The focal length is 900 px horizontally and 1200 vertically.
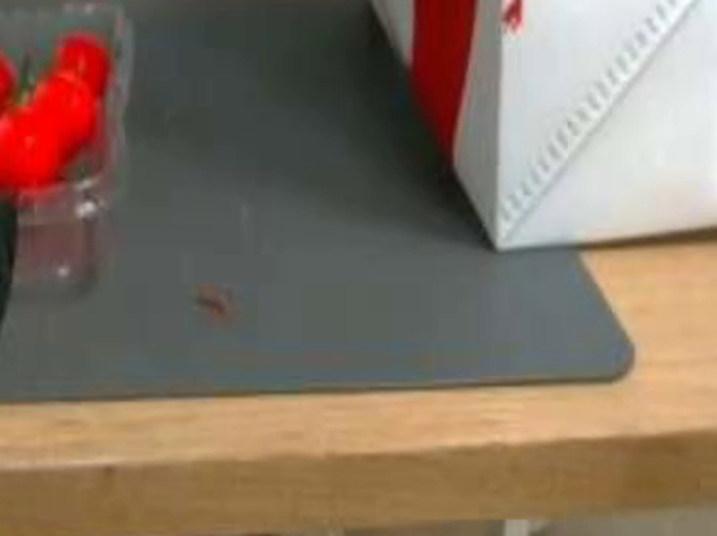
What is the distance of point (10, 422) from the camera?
0.841ft

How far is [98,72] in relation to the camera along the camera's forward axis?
1.366ft

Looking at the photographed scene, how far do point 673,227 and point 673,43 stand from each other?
58 millimetres

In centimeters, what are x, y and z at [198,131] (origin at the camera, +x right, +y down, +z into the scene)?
(-7.7, -5.0, 42.7)

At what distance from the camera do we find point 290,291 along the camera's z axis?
0.319 m

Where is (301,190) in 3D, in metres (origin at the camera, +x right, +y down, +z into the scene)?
(-0.024, -0.025, 0.382)

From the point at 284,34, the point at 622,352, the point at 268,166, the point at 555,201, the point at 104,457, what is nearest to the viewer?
the point at 104,457

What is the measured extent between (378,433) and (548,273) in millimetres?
104

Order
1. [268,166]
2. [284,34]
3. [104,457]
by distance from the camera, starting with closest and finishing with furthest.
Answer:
[104,457], [268,166], [284,34]

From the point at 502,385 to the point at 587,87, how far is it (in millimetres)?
98

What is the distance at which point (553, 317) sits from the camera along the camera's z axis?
0.315 m

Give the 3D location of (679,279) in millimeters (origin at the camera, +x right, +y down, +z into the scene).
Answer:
(120, 2, 343)

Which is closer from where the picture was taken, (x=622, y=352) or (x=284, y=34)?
(x=622, y=352)

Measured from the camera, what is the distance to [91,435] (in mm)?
254

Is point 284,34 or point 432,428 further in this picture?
point 284,34

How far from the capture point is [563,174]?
1.121 ft

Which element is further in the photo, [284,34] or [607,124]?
[284,34]

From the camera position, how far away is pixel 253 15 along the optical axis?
58.3 cm

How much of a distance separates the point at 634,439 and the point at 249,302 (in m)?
0.128

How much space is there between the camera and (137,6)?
58.9 centimetres

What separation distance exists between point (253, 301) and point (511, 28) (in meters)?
0.116

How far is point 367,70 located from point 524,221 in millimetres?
183

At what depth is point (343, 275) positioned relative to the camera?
330 mm
